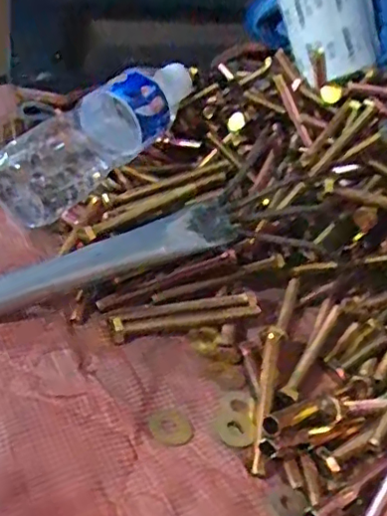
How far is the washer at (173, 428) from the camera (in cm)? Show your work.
Opposite edges: (148, 427), (193, 427)
Physical size ≈ 2.6 cm
Size in pixels = 193 − 148 = 45 px
Focal length ≈ 580 px
Distance from the camera = focal length × physical size ÷ size in pixels = 580 × 2.6 ÷ 45 = 33.5 cm
